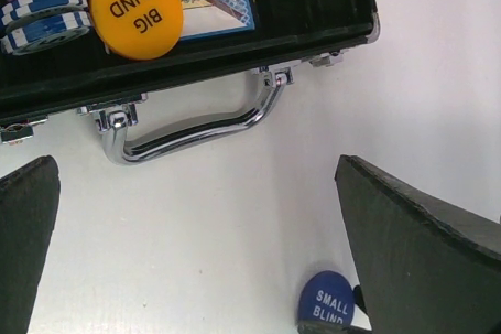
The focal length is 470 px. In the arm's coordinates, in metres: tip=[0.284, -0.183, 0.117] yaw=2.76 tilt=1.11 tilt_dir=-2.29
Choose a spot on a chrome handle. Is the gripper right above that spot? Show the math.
Chrome handle: at (117, 119)
Going straight down, the gripper lands at: (81, 170)
Offset right in the picture ≈ 0.007 m
Offset up in the picture ≈ 0.023 m
Picture right, in the arm's axes = (cos(yaw), sin(yaw)) = (cos(2.76), sin(2.76)) = (-0.928, 0.372)
Picture up, in the arm's axes = (-sin(yaw), cos(yaw)) = (-0.372, -0.928)
Move = offset right × picture right + offset up × picture up = 0.007 × (-0.928, 0.372) + 0.023 × (-0.372, -0.928) = (-0.015, -0.019) m
Goal = tip + move = (0.284, -0.183) + (-0.015, -0.019) = (0.269, -0.202) m
Length of the move = √((-0.015)² + (-0.019)²) = 0.024 m
Lined up (within 0.02 m)? 0.024 ≥ 0.02, so no
